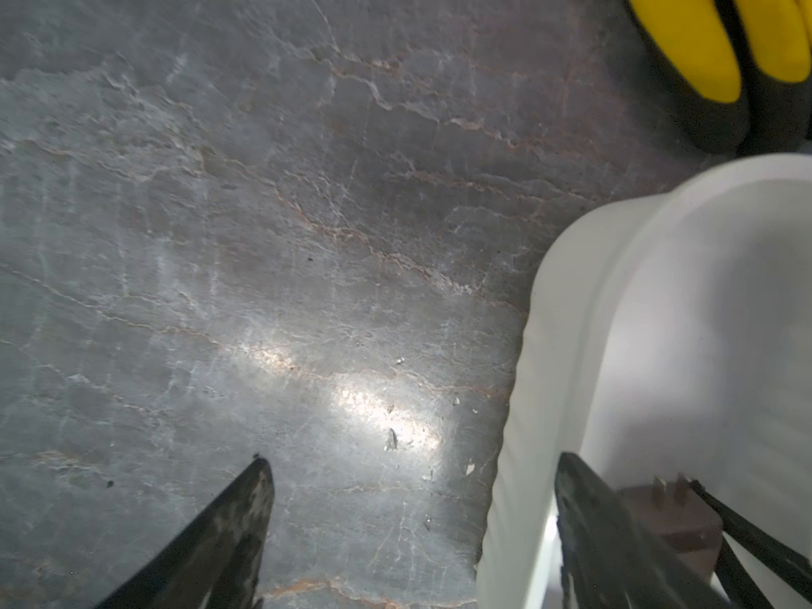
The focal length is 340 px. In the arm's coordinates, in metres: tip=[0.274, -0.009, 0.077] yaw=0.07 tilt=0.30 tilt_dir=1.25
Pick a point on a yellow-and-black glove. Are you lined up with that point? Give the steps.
Yellow-and-black glove: at (762, 66)
Going straight down, the gripper lands at: (392, 383)
Gap right in the picture ≈ 0.136 m
Gap up in the picture ≈ 0.121 m
Picture right, in the arm's axes = (cos(yaw), sin(yaw)) = (cos(0.07), sin(0.07)) = (0.998, 0.070)
Picture up, in the arm's axes = (-sin(yaw), cos(yaw)) = (-0.070, 0.998)
Move = gap right × picture right + gap up × picture up = 0.136 × (0.998, 0.070) + 0.121 × (-0.070, 0.998) = (0.127, 0.130) m
Target = tip + move = (0.274, -0.009) + (0.127, 0.130) = (0.401, 0.121) m
Length of the move = √(0.127² + 0.130²) = 0.182 m
Lined up (within 0.02 m)? 0.182 ≥ 0.02, so no
